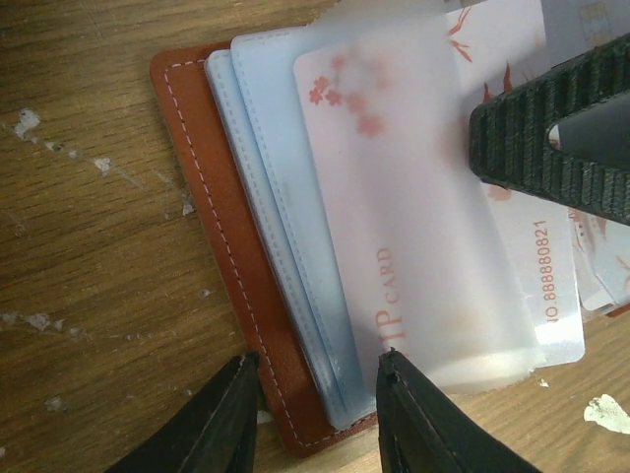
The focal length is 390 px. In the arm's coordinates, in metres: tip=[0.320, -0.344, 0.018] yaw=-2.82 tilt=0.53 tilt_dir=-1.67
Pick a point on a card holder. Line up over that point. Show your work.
Card holder: pixel (212, 197)
Going straight down, the gripper lands at: (316, 379)
Gap right in the picture ≈ -0.025 m
Gap up in the picture ≈ 0.044 m
Picture right, in the arm's axes = (cos(yaw), sin(yaw)) = (cos(-2.82), sin(-2.82)) = (-0.949, -0.316)
Picture up, in the arm's axes = (-sin(yaw), cos(yaw)) = (0.316, -0.949)
Move = gap right × picture right + gap up × picture up = -0.025 × (-0.949, -0.316) + 0.044 × (0.316, -0.949) = (0.038, -0.034) m
Target = tip + move = (0.320, -0.344) + (0.038, -0.034) = (0.358, -0.378) m
Length of the move = √(0.038² + (-0.034)²) = 0.051 m
Lined up before the move (within 0.02 m)? 0.051 ≥ 0.02, so no
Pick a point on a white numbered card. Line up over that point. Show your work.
White numbered card: pixel (546, 271)
Going straight down, the gripper lands at: (316, 379)
Gap right in the picture ≈ 0.054 m
Gap up in the picture ≈ 0.025 m
Picture right, in the arm's axes = (cos(yaw), sin(yaw)) = (cos(-2.82), sin(-2.82)) = (-0.949, -0.316)
Picture up, in the arm's axes = (-sin(yaw), cos(yaw)) = (0.316, -0.949)
Move = gap right × picture right + gap up × picture up = 0.054 × (-0.949, -0.316) + 0.025 × (0.316, -0.949) = (-0.043, -0.041) m
Target = tip + move = (0.320, -0.344) + (-0.043, -0.041) = (0.277, -0.385) m
Length of the move = √((-0.043)² + (-0.041)²) = 0.059 m
Lined up before the move (within 0.02 m)? 0.059 ≥ 0.02, so no
